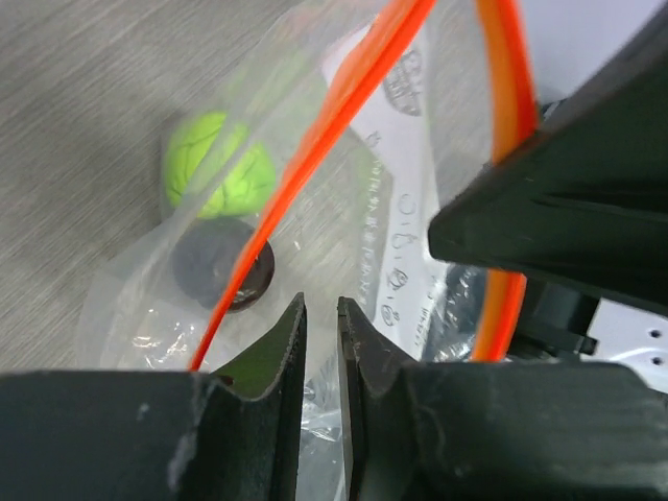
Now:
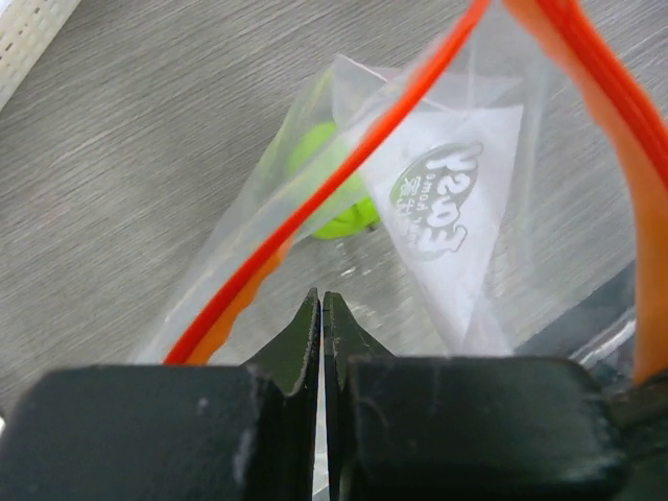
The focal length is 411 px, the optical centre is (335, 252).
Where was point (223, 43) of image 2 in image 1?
[55, 48]
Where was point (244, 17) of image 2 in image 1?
[71, 15]
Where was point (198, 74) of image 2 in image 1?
[34, 87]
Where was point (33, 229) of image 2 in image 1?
out of view
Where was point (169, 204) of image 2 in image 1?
[42, 234]
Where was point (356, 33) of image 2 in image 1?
[199, 25]
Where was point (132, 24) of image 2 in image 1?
out of view
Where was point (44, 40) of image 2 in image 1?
out of view
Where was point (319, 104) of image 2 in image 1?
[179, 104]
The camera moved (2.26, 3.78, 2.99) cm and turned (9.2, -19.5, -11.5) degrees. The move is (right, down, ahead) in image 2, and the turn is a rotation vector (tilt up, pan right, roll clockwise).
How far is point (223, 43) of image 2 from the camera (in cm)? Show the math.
Match in image 1: (55, 48)
Lens distortion: small
Corrected for the turn = (55, 48) rotated by (-9.2, 19.5, 11.5) degrees = (266, 116)
Shift in y = 116 - 43 = 73 px
Pixels from centre = 116 - 252 = -136 px
Depth = (focal length · move down - pixels from centre · move ahead) / shift = (411 · 3.78 - (-136) · 2.99) / 73 = (1553.58 - (-406.64)) / 73 = 1960.22 / 73 = 26.9 cm
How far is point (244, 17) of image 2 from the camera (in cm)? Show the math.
Match in image 1: (71, 15)
Lens distortion: small
Corrected for the turn = (71, 15) rotated by (-9.2, 19.5, 11.5) degrees = (284, 92)
Shift in y = 92 - 17 = 75 px
Pixels from centre = 92 - 252 = -160 px
Depth = (focal length · move down - pixels from centre · move ahead) / shift = (411 · 3.78 - (-160) · 2.99) / 75 = (1553.58 - (-478.4)) / 75 = 2031.98 / 75 = 27.1 cm
